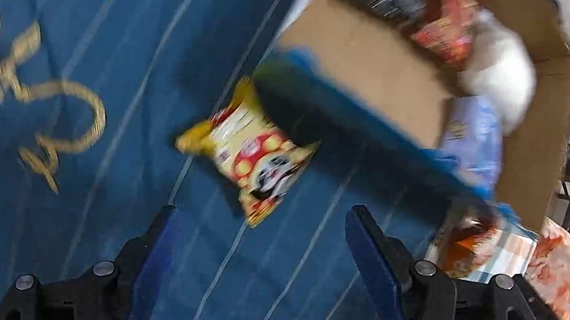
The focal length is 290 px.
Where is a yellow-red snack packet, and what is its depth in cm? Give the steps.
Location: (245, 145)
Opposite edges: (215, 114), (286, 190)
Size in pixels = √((286 - 215)² + (190 - 114)²) = 104 px
True size ≈ 8.6 cm
Distance from the camera = focal length × true size / size in pixels = 290 × 8.6 / 104 = 24.0 cm
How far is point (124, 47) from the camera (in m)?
0.228
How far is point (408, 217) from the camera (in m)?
0.290
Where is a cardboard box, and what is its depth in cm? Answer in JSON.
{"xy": [338, 59], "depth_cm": 26.4}
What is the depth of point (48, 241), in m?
0.214
